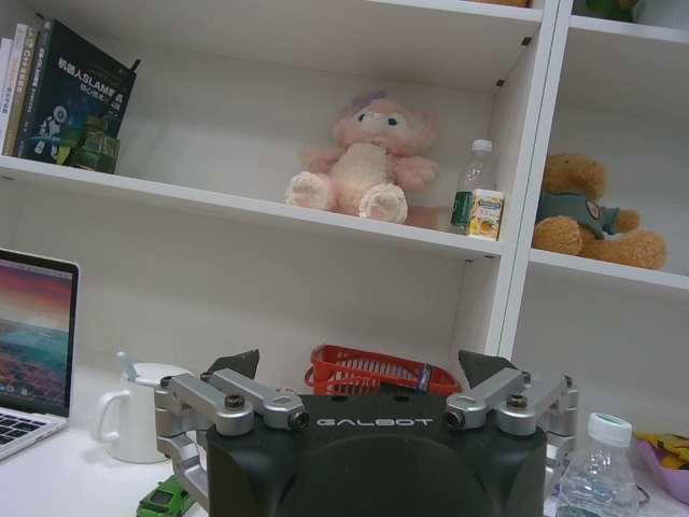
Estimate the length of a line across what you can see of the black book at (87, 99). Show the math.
Real size ≈ 18.7 cm
Edge pixels: (30, 87), (125, 107)
Apparent size = √((125 - 30)² + (107 - 87)²) = 97 px
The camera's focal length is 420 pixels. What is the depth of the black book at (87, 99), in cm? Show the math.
Depth = focal length × real size / apparent size = 420 × 18.7 / 97 = 81.0 cm
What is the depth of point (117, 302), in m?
0.888
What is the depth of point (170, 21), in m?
0.787
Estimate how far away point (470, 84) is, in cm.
82.7
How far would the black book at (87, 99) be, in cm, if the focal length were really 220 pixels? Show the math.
Depth = focal length × real size / apparent size = 220 × 18.7 / 97 = 42.4 cm
